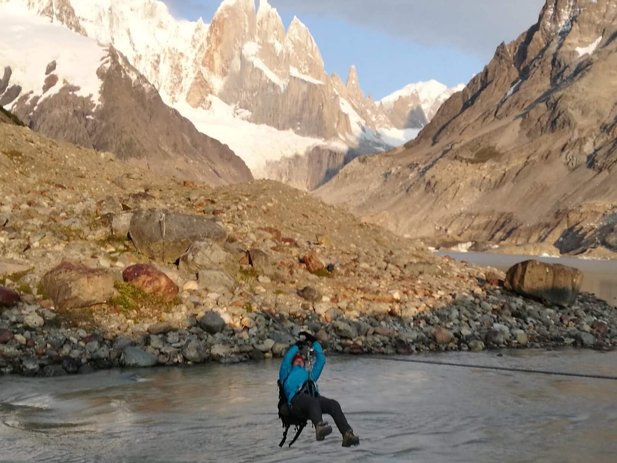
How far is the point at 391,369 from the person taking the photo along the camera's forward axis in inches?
810

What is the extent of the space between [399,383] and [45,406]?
7511 millimetres

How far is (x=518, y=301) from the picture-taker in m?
29.1

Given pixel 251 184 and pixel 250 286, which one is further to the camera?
pixel 251 184

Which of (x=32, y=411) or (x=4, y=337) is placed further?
(x=4, y=337)

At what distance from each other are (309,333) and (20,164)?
2359cm

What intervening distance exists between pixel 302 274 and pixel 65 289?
792 cm

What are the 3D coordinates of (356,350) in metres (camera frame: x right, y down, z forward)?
(1.24, 3.07, 22.08)

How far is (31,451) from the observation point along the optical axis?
487 inches

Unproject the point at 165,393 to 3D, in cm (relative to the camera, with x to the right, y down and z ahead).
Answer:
(-274, 313, 1667)

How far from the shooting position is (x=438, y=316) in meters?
25.3

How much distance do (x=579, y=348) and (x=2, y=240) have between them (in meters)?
16.5

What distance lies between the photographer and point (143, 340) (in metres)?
20.2

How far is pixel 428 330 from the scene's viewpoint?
78.8 ft

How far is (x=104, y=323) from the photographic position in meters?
20.4

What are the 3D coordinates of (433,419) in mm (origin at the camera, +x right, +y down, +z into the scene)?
(2260, 3398, 15378)

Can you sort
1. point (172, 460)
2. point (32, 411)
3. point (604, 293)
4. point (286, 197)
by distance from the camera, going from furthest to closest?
point (604, 293) > point (286, 197) > point (32, 411) > point (172, 460)

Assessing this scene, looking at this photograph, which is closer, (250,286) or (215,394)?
(215,394)

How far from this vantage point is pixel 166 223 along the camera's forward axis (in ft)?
83.2

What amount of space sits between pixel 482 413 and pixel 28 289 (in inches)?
452

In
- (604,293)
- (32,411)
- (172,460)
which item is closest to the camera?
(172,460)

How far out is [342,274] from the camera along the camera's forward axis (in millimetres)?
27697

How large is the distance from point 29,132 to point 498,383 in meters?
24.6
